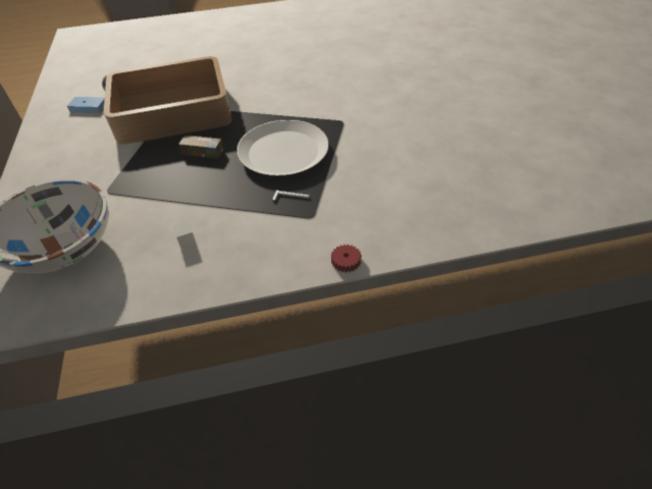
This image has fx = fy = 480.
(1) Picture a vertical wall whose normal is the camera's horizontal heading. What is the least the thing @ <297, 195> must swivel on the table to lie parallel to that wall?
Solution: 13 deg
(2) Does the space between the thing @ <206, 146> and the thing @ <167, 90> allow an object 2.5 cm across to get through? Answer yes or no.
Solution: Yes
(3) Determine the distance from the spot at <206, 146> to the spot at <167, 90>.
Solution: 22.8 cm
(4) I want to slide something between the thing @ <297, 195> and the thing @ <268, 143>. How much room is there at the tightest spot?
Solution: 2.5 cm
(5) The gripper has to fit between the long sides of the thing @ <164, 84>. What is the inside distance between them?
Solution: 13.8 cm
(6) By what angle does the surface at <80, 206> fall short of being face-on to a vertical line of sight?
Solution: 49 deg
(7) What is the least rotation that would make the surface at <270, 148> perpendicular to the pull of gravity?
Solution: 0 deg
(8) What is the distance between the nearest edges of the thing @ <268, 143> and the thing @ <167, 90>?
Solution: 6.2 cm
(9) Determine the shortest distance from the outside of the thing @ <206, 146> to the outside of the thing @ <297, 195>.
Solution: 13.1 cm
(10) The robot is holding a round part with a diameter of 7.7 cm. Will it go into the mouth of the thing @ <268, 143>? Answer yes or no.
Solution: Yes
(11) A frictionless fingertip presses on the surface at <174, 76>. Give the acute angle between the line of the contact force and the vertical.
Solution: 90 deg
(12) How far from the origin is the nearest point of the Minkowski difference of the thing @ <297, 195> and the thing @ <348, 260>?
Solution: 11.0 cm
